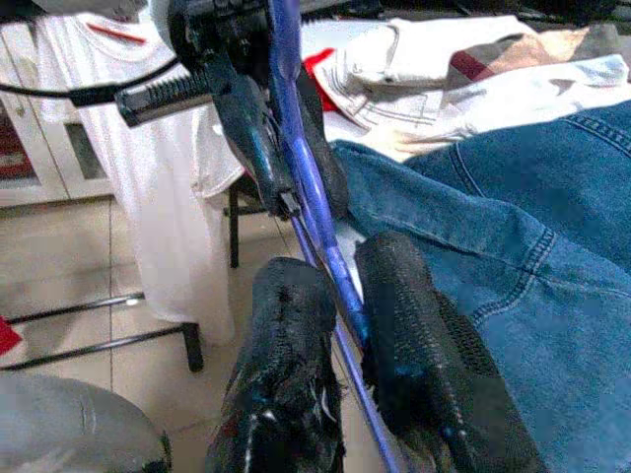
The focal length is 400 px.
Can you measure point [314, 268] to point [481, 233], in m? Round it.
0.25 m

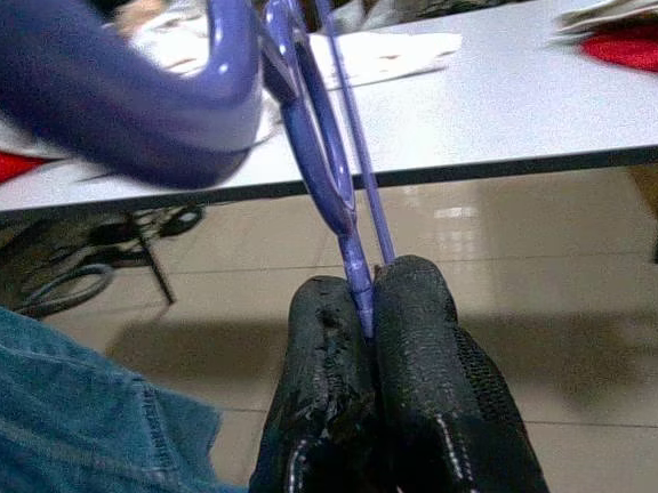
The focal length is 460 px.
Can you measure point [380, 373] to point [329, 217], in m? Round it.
0.03 m

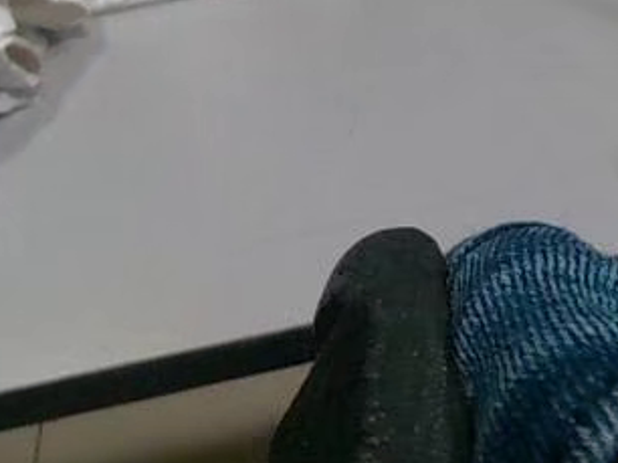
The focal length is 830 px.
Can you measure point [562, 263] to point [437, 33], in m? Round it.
0.33 m

